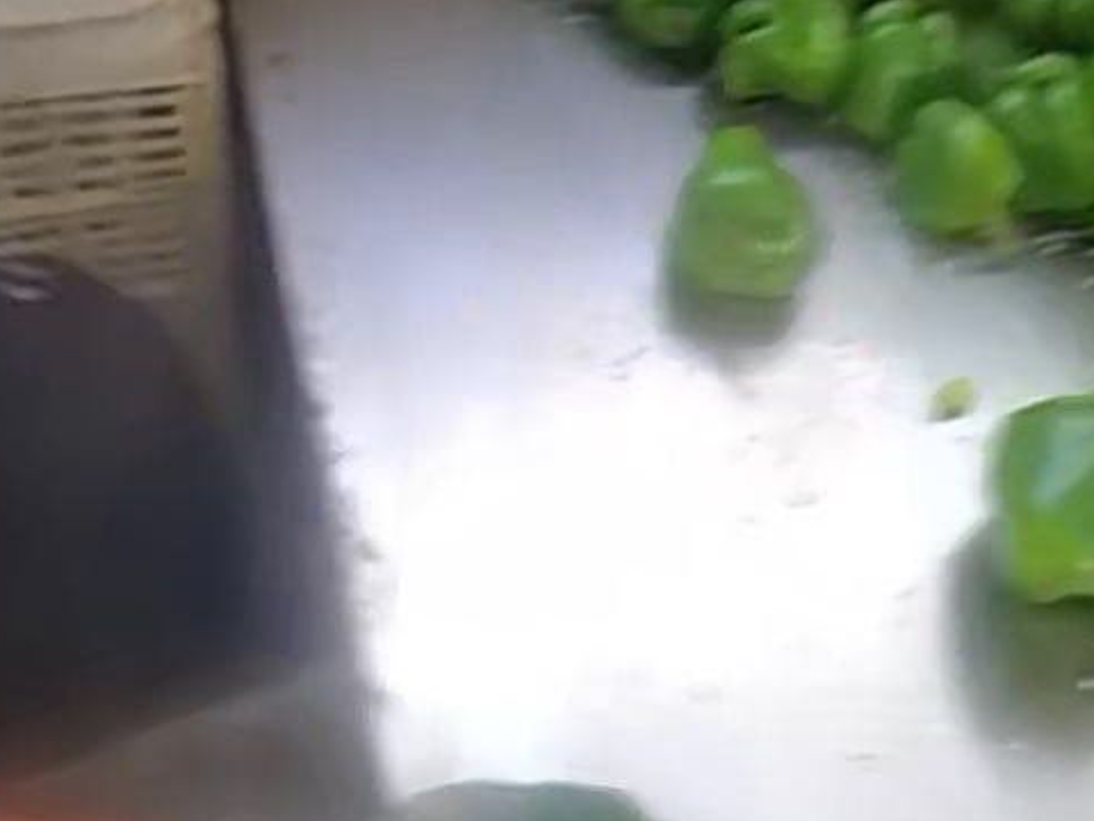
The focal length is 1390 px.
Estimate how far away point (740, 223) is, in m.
0.771
